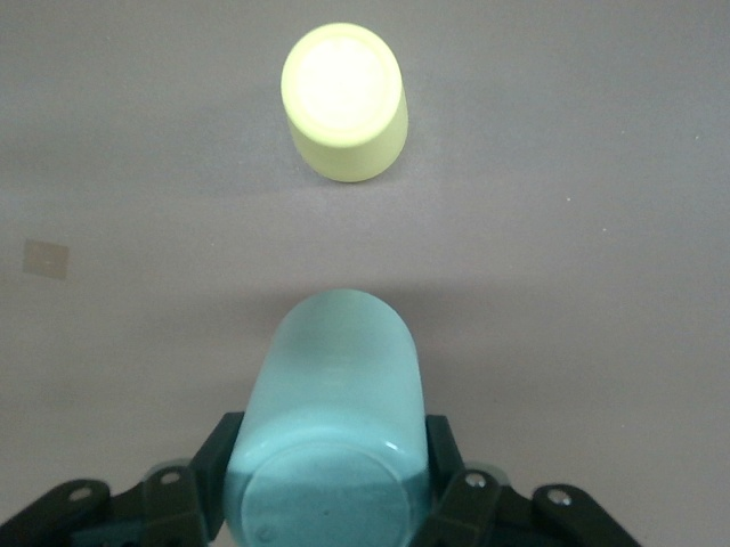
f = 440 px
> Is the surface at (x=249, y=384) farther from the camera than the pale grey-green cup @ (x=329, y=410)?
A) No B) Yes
B)
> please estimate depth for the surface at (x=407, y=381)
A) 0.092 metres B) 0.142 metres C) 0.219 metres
B)
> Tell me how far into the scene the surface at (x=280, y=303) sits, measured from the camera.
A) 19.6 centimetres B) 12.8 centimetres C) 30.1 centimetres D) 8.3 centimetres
C)
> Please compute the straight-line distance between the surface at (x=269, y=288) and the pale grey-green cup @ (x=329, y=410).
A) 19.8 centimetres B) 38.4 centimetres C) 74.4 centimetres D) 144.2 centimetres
A)
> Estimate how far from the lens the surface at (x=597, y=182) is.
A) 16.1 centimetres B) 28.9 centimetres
B)
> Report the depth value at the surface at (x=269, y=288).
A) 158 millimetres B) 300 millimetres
B)
